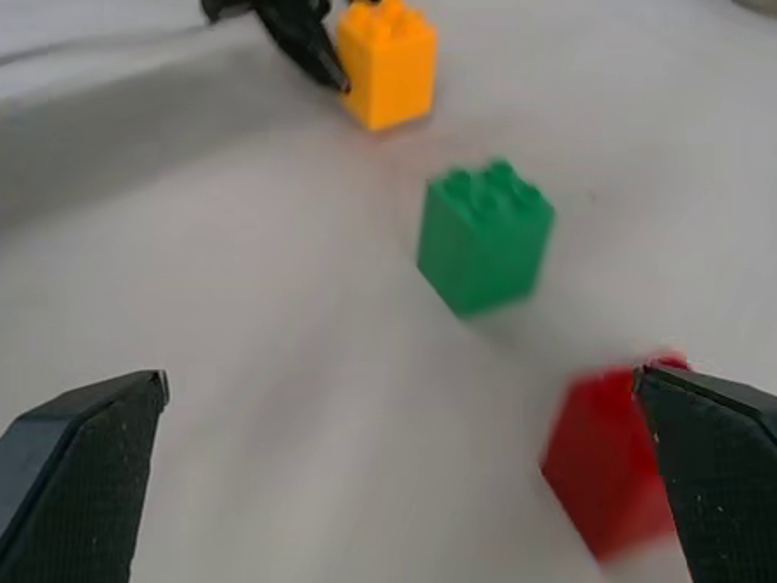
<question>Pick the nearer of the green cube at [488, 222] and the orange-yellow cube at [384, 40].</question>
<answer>The green cube</answer>
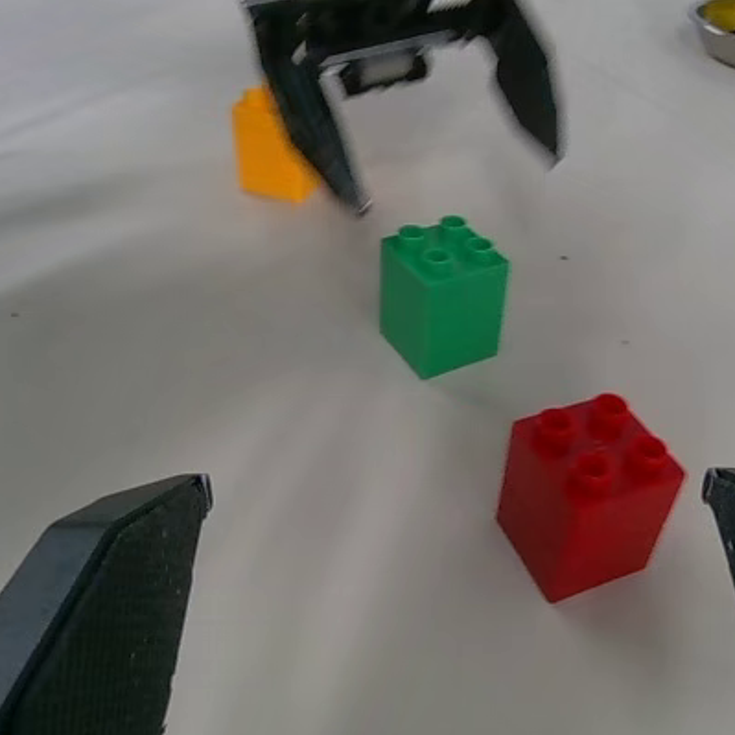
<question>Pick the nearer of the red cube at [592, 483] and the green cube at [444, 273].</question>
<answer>The red cube</answer>
